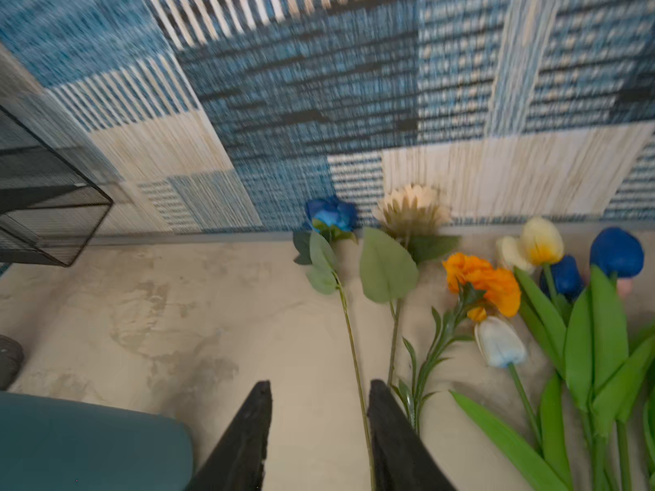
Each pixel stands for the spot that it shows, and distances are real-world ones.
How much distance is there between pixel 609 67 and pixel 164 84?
44.7cm

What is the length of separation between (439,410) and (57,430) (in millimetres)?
291

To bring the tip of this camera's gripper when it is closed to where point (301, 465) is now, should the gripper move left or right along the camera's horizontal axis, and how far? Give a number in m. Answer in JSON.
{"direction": "left", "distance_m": 0.021}

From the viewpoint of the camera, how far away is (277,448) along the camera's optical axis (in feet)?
0.888

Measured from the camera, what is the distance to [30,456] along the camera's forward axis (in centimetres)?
15.6

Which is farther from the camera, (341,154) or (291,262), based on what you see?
(291,262)

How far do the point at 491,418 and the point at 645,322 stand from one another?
17.5 cm

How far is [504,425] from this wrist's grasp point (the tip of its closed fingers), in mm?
214

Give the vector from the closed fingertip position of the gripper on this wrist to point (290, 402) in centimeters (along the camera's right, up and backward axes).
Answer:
(-3.6, -10.6, -19.9)

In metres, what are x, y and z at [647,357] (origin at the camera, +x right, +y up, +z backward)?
(0.247, -0.081, -0.222)

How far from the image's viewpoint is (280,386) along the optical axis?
0.305 metres

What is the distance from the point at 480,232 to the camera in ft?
1.204

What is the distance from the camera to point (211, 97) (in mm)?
327

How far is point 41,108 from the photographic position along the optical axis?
377 mm

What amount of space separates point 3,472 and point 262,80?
34.1cm

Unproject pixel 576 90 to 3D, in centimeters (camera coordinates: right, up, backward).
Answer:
(23.0, 13.4, -26.1)

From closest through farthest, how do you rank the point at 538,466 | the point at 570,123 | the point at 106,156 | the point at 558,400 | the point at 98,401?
the point at 538,466 → the point at 558,400 → the point at 570,123 → the point at 98,401 → the point at 106,156

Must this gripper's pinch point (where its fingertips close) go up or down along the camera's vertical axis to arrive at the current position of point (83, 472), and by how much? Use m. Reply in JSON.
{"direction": "down", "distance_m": 0.091}

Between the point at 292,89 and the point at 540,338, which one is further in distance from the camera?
the point at 292,89

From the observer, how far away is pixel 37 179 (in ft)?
1.492

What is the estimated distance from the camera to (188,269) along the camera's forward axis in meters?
0.448

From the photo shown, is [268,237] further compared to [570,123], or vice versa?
[268,237]

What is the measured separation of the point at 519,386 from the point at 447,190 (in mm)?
220

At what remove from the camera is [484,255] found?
1.124 feet

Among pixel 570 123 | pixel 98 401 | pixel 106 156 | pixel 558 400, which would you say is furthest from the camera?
pixel 106 156

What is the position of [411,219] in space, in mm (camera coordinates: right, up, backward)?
(107, 31, -359)

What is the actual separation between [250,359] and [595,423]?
0.314 m
